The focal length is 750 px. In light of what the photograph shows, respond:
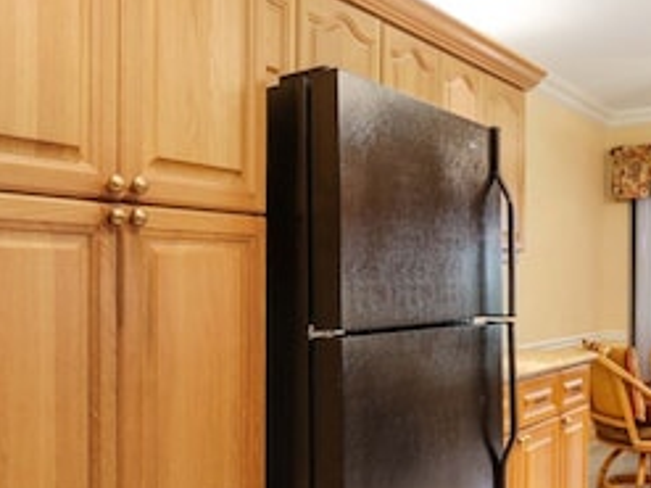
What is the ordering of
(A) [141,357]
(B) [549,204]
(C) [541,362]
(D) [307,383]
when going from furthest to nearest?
(B) [549,204] > (C) [541,362] > (D) [307,383] > (A) [141,357]

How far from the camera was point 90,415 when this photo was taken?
4.25ft

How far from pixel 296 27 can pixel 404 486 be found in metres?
1.38

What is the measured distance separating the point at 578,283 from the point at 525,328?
102 cm

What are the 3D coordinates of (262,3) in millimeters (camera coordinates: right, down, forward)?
(-149, -541, 1700)

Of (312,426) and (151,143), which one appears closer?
(151,143)

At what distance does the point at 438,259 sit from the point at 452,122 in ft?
1.29

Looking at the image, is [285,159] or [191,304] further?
[285,159]

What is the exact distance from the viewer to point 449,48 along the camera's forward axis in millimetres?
3175

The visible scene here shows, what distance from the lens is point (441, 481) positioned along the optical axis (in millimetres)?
2052

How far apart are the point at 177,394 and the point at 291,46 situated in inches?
48.9

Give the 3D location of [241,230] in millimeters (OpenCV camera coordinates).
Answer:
(-188, -27, 1618)

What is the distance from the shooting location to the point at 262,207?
5.48 ft

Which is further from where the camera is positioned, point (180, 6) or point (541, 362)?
point (541, 362)

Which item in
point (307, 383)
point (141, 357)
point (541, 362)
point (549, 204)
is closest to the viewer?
point (141, 357)

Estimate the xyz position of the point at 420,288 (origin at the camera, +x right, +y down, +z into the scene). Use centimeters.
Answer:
(24, 12, 197)

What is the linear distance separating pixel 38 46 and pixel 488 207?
4.86 ft

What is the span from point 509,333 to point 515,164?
4.88ft

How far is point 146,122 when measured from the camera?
1.41m

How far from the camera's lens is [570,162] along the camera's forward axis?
5614 millimetres

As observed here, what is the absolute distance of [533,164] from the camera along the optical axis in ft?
16.6

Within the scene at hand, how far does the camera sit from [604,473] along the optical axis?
4.57 meters

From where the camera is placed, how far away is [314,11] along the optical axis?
2.42 meters
